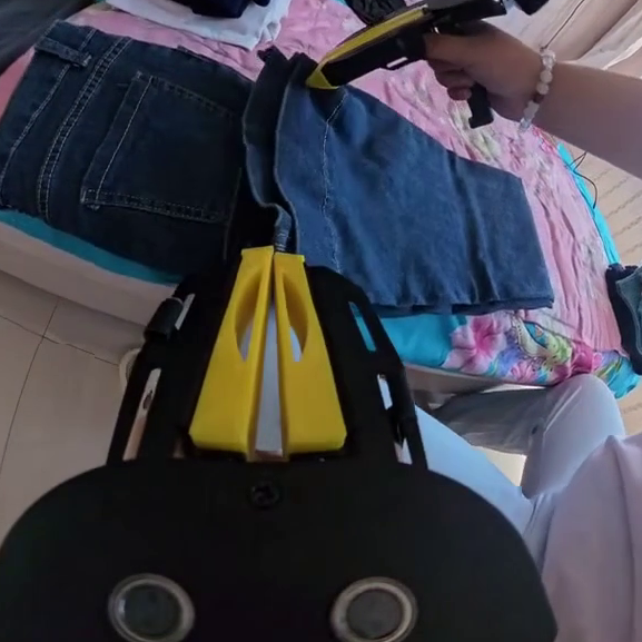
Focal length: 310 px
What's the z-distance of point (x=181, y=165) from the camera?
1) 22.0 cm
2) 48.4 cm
1
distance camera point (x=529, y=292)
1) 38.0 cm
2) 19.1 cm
1
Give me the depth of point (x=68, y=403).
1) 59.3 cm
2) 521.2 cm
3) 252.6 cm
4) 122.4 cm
1
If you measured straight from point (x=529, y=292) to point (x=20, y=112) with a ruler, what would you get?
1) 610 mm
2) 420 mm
1
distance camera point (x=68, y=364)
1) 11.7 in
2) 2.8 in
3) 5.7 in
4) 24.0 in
4
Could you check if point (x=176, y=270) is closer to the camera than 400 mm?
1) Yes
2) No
1
